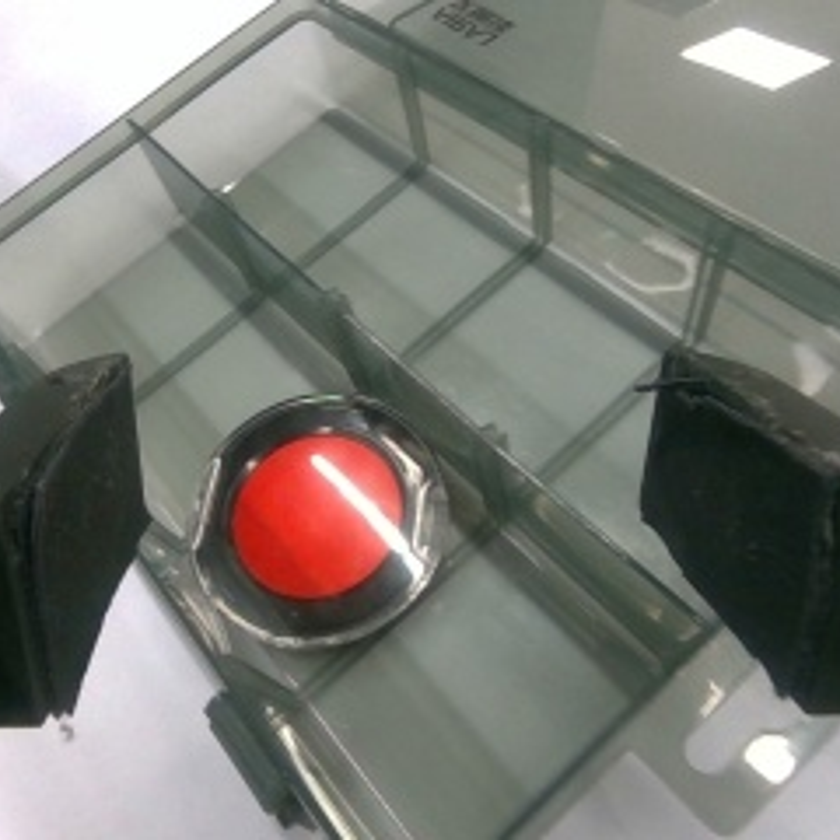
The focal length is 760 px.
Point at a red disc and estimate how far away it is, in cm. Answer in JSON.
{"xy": [323, 516], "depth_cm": 17.4}
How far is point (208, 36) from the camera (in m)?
0.295
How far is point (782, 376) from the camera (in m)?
0.175
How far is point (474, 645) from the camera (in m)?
0.162
